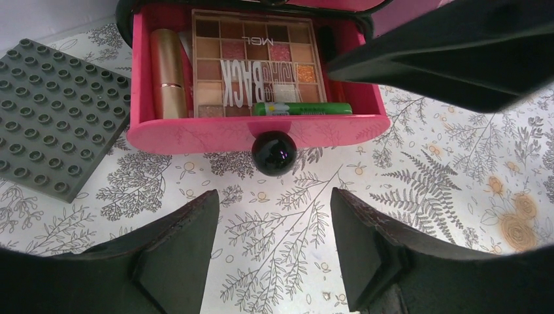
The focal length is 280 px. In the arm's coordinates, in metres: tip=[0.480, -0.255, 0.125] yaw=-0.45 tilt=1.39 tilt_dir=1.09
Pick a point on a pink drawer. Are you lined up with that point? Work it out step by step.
Pink drawer: pixel (189, 135)
Spot straight below the gripper: (250, 242)
Gap right in the picture ≈ -0.051 m
Gap up in the picture ≈ 0.043 m
Picture right, in the arm's axes = (cos(yaw), sin(yaw)) = (cos(-0.45), sin(-0.45)) = (0.900, -0.435)
Picture up, in the arm's axes = (-sin(yaw), cos(yaw)) = (0.435, 0.900)
Move = gap right * picture right + gap up * picture up = -0.051 * (0.900, -0.435) + 0.043 * (0.435, 0.900) = (-0.027, 0.061) m
Goal = tip + move = (0.480, -0.255) + (-0.027, 0.061) = (0.453, -0.194) m
Length of the move = sqrt((-0.027)^2 + 0.061^2) = 0.067 m
Lined up (within 0.02 m)? 0.067 >= 0.02, so no
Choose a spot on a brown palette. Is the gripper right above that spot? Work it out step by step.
Brown palette: pixel (255, 57)
Spot straight below the gripper: (250, 242)
Gap right in the picture ≈ -0.014 m
Gap up in the picture ≈ 0.122 m
Picture right, in the arm's axes = (cos(yaw), sin(yaw)) = (cos(-0.45), sin(-0.45)) = (0.900, -0.435)
Picture up, in the arm's axes = (-sin(yaw), cos(yaw)) = (0.435, 0.900)
Move = gap right * picture right + gap up * picture up = -0.014 * (0.900, -0.435) + 0.122 * (0.435, 0.900) = (0.040, 0.116) m
Goal = tip + move = (0.480, -0.255) + (0.040, 0.116) = (0.520, -0.139) m
Length of the move = sqrt(0.040^2 + 0.116^2) = 0.123 m
Lined up (within 0.02 m)? 0.123 >= 0.02, so no
